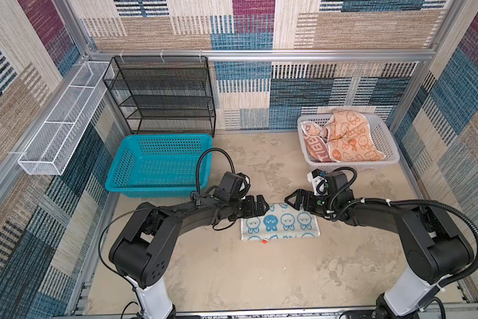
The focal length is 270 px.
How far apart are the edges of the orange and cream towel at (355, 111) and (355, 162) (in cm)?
21.1
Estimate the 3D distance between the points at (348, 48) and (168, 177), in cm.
82.6
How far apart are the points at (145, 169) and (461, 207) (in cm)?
112.7
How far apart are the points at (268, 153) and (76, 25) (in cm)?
79.2
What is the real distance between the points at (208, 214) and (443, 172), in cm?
82.4
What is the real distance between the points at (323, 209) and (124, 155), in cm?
75.5
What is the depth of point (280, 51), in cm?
97.0
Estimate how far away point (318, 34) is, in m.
0.930
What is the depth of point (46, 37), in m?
0.773
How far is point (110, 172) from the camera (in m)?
0.964
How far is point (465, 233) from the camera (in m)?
0.855
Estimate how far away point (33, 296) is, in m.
0.714
